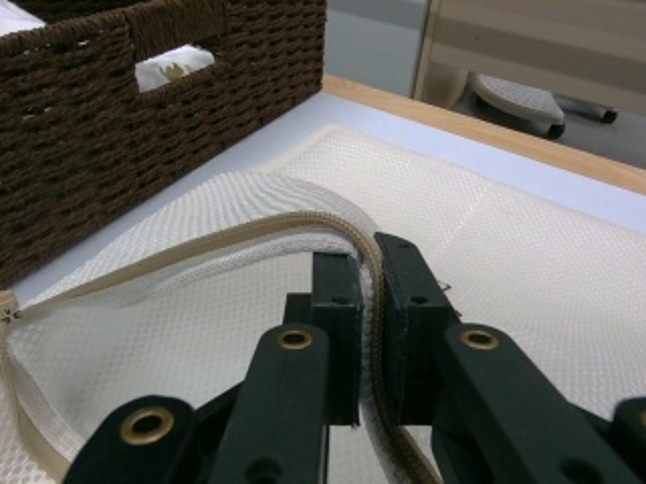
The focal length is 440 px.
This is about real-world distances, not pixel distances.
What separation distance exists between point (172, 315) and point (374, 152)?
21.2 cm

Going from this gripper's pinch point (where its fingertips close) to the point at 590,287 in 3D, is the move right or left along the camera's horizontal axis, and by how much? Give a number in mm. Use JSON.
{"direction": "right", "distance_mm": 148}

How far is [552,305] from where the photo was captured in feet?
0.802

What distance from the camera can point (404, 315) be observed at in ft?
0.252

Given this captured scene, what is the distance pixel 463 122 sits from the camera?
43.7cm

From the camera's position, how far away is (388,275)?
9.1 cm

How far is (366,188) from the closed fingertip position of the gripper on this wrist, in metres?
0.215

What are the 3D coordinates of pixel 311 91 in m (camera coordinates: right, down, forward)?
(-0.011, -0.147, 0.427)

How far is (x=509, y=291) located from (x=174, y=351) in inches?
7.26

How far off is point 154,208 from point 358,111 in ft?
0.707

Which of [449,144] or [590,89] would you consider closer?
[449,144]

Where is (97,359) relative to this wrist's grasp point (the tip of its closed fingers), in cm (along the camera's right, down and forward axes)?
(-11.4, 4.9, 9.1)

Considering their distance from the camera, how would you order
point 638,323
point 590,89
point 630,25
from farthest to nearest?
point 590,89 → point 630,25 → point 638,323

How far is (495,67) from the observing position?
130.4 centimetres

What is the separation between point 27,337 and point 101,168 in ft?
0.372

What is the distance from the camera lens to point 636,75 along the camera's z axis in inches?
44.24

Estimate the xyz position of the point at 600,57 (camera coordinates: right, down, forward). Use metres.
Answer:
(0.732, -0.487, 1.146)

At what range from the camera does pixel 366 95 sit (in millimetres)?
464

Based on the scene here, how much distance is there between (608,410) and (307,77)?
347 mm

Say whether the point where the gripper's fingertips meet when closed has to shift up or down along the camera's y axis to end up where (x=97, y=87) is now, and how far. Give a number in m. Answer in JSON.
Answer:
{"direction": "up", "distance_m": 0.091}

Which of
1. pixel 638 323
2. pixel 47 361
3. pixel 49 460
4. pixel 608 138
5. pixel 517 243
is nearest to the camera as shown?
pixel 49 460

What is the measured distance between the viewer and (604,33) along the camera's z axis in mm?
1114

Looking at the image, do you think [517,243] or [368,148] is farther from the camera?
[368,148]

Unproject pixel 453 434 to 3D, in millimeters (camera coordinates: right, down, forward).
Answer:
(21, 31, 69)

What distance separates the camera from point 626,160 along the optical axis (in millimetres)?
1564

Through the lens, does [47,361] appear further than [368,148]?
No

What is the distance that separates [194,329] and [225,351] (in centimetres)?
2.1
